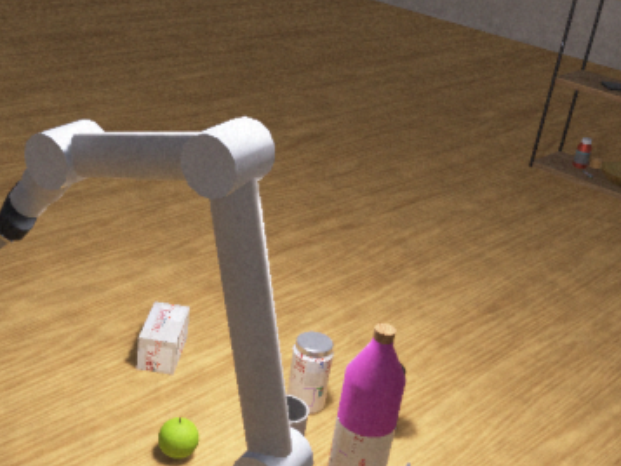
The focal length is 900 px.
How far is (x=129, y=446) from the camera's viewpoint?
1.432 meters

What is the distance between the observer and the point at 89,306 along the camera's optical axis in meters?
1.798

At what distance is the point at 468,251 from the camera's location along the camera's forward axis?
2.295 metres

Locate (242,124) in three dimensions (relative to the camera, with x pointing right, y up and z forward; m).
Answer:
(-0.077, 0.122, 1.017)

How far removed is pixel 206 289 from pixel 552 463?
31.11 inches

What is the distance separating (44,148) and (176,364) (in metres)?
0.631

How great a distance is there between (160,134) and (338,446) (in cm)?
55.1

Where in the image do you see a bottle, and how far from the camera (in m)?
[364,426], 1.285 m

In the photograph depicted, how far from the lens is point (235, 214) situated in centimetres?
101.0

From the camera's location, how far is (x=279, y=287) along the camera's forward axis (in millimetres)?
1982

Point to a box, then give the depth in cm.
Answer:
(162, 338), 160.4 cm

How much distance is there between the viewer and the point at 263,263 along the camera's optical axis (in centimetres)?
104.2

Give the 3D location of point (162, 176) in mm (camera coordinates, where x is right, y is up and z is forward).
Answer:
(-174, 66, 1056)

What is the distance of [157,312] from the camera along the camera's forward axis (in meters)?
1.682

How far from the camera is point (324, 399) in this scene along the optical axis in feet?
5.190
